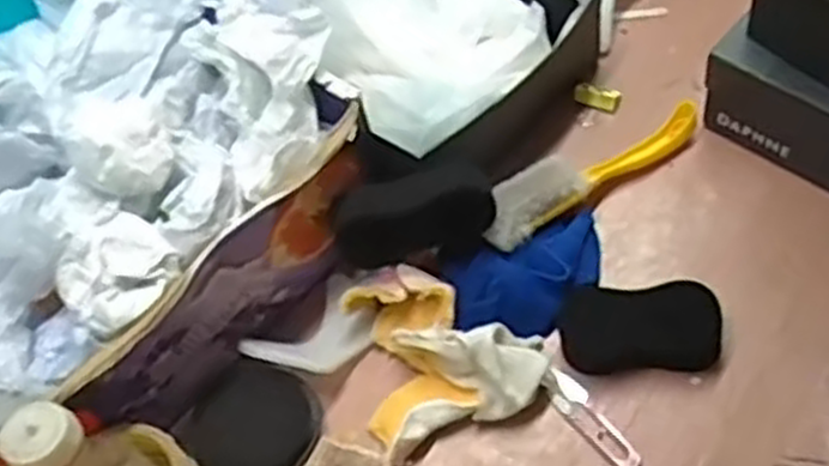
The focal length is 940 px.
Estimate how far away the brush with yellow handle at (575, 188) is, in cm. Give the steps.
Endpoints: (485, 233), (699, 111)
Physical size ~ 21.4 cm
Size in pixels = sqrt((699 - 485)**2 + (233 - 111)**2) = 246 px
Depth = focal length * physical size / size in pixels = 940 * 21.4 / 246 = 81.8 cm
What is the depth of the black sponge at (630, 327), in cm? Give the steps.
Endpoints: (558, 331), (723, 327)
Physical size ~ 13.1 cm
Size in pixels = sqrt((723 - 558)**2 + (331 - 327)**2) = 165 px
Depth = focal length * physical size / size in pixels = 940 * 13.1 / 165 = 74.6 cm
